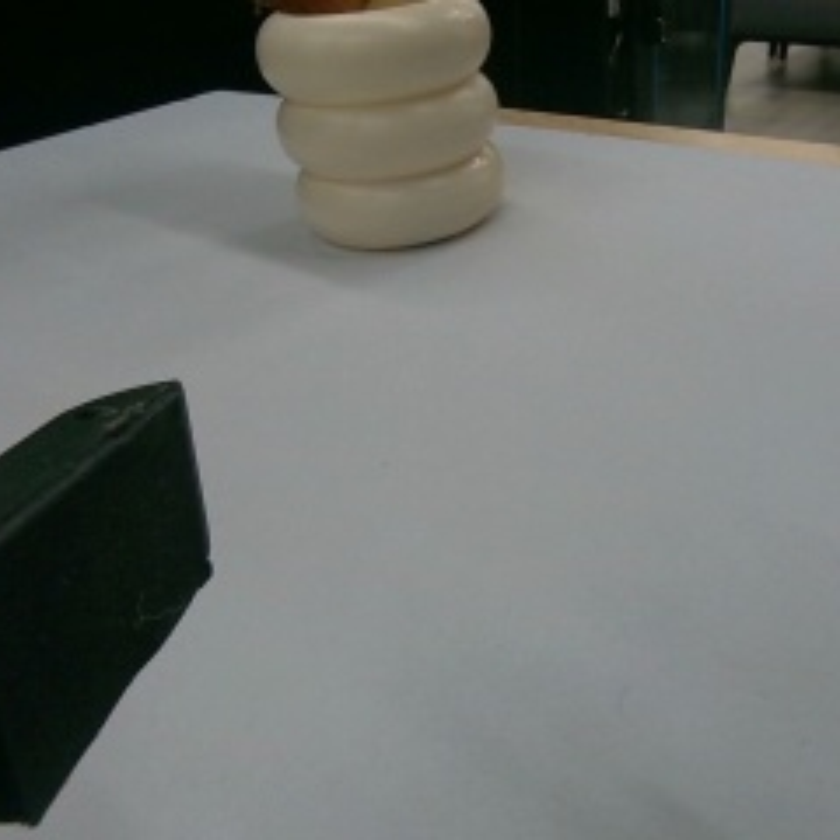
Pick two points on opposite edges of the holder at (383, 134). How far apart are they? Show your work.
Real span ≈ 9.7 cm
Edges: (278, 124), (495, 124)
Span in pixels = 495 - 278 = 217 px
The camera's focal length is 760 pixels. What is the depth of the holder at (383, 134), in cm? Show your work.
Distance = focal length * real span / span in pixels = 760 * 9.7 / 217 = 34.0 cm
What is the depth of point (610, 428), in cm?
23.3
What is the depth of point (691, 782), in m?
0.14
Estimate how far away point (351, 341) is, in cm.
29.1
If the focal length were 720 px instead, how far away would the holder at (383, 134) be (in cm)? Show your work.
Distance = focal length * real span / span in pixels = 720 * 9.7 / 217 = 32.2 cm
